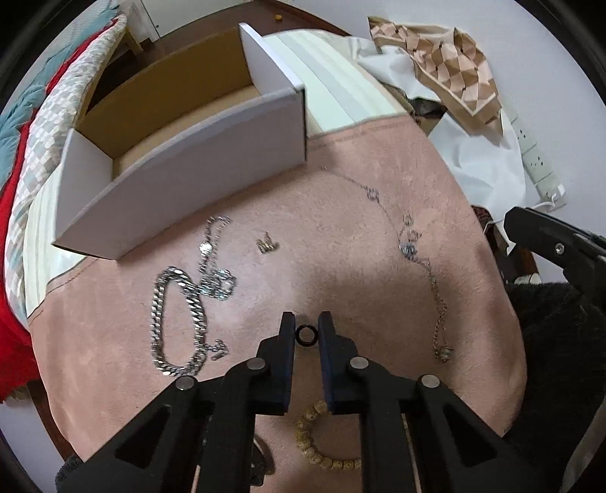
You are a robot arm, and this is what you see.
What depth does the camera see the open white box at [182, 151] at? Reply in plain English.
0.095 m, roughly.
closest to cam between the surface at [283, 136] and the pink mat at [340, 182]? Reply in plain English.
The surface at [283, 136], by the look of it.
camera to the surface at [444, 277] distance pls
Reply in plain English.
I'd estimate 0.143 m.
